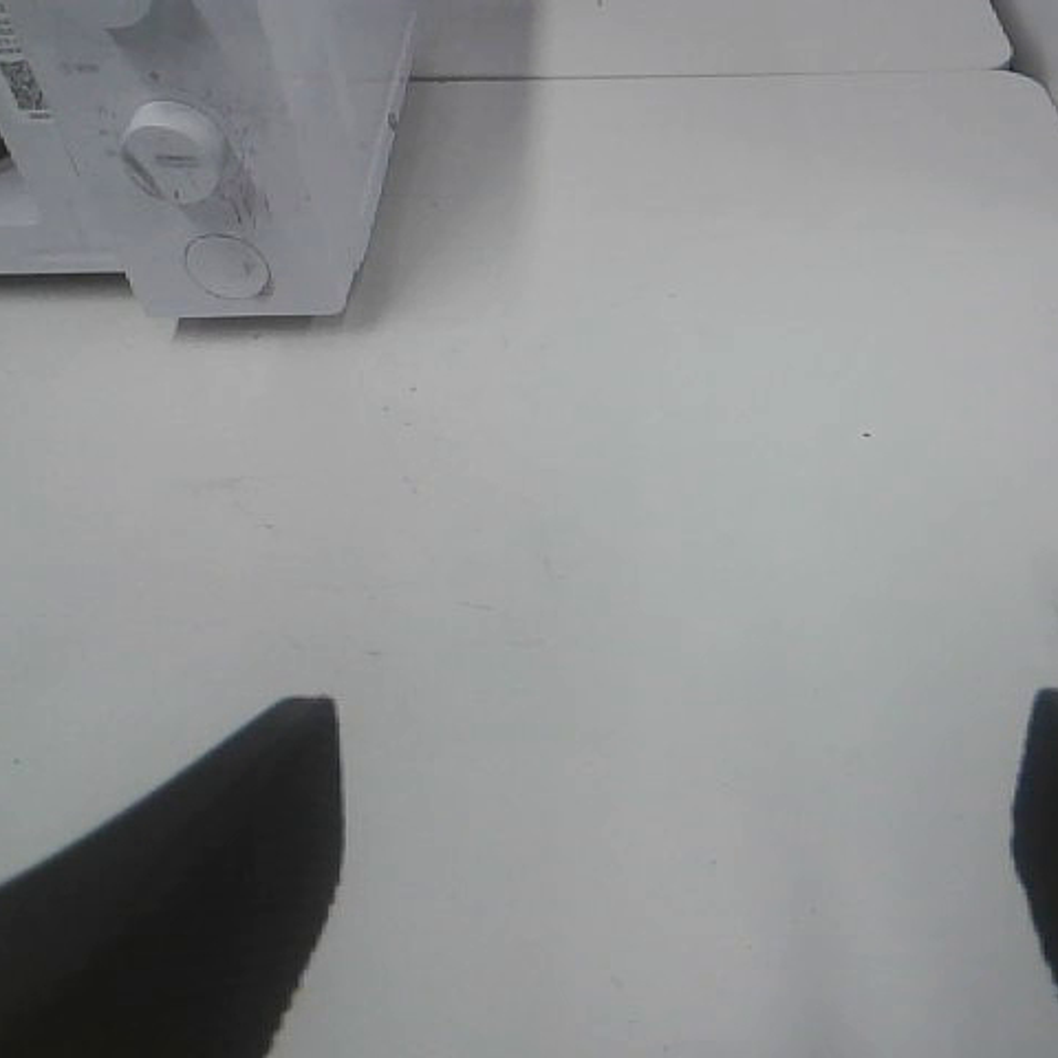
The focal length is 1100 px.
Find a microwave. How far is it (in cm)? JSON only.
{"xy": [285, 133], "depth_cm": 44.7}
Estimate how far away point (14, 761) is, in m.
0.389
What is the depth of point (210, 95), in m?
0.433
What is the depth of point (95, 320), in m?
0.543
